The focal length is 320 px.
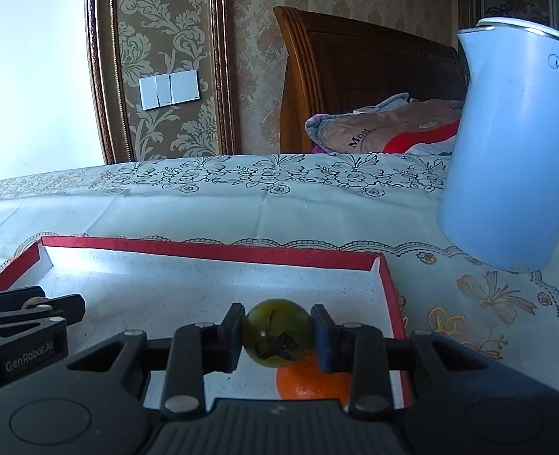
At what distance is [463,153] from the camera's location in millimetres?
277

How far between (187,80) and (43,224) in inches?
24.72

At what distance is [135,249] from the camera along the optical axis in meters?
0.25

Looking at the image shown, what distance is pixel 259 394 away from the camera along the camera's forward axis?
0.550ft

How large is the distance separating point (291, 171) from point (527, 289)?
1.124 ft

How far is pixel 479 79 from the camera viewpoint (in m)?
0.23

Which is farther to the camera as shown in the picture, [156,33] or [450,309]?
[156,33]

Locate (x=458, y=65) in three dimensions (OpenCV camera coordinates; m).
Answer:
(1.364, -1.236, 1.980)

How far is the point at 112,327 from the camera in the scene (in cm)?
20.9

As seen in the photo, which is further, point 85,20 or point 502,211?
point 85,20

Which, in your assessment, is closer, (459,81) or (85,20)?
(85,20)

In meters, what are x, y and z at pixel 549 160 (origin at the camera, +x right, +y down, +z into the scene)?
(0.239, -0.060, 0.209)

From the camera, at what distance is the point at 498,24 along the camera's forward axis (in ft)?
0.63

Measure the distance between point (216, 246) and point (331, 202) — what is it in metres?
0.18

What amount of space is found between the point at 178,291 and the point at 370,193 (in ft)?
0.86

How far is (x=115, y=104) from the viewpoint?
71.7cm

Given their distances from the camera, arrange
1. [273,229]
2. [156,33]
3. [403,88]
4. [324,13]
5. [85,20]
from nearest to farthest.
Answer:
[273,229] → [85,20] → [156,33] → [324,13] → [403,88]

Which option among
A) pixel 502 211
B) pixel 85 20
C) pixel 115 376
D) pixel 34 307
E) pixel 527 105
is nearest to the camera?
pixel 115 376

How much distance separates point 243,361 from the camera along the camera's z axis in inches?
7.38

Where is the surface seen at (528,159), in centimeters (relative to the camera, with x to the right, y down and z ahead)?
(21.8, -6.0, 21.8)

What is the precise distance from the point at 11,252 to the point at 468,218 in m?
0.51

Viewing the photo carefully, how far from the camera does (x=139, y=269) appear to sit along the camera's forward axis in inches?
10.07

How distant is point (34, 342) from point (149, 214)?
282 millimetres
